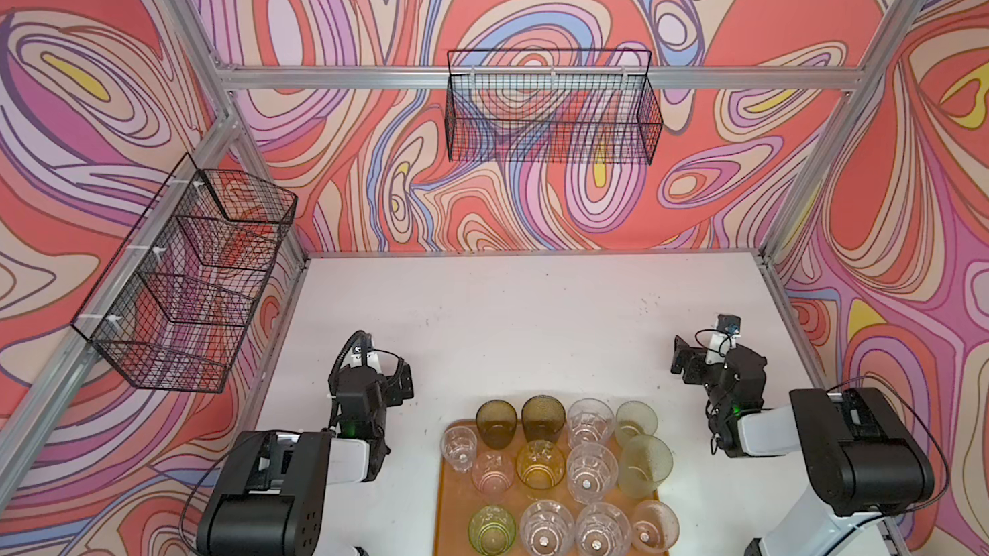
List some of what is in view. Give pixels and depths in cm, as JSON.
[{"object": "yellow glass", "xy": [541, 465], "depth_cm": 87.9}, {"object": "tall pale green glass", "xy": [645, 463], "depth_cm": 87.6}]
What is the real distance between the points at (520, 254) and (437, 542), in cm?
70.3
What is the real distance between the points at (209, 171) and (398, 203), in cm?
41.0
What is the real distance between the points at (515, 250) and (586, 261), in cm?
18.5
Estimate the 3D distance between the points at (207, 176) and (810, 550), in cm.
103.6
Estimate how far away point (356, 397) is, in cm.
71.1
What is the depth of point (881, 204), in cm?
88.4
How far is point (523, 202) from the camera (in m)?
1.162
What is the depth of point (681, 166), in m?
1.091
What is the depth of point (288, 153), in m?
1.035
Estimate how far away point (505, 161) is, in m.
1.081
